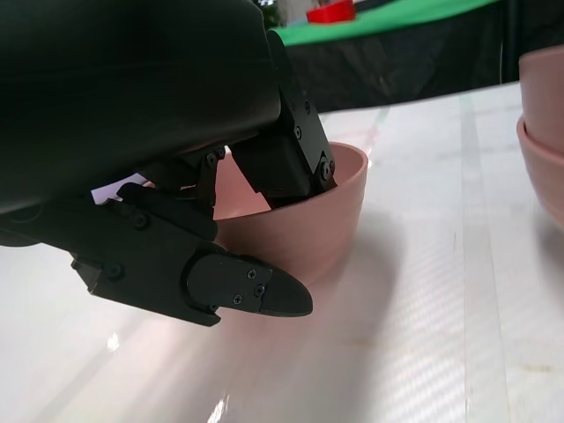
### Tell me: pixel (495, 315) or pixel (91, 245), which is nearer the camera?
Pixel (91, 245)

### distance from camera to pixel (456, 282)? Roughly is fine.
156mm

### How much extra depth does pixel (394, 384) have over pixel (242, 117)? Roughly is fine.
39mm

### Pixel (122, 383) — depth? Roughly is fine.
156mm

### Please report the distance between the lens and pixel (340, 75). Roughly is fine.
660mm

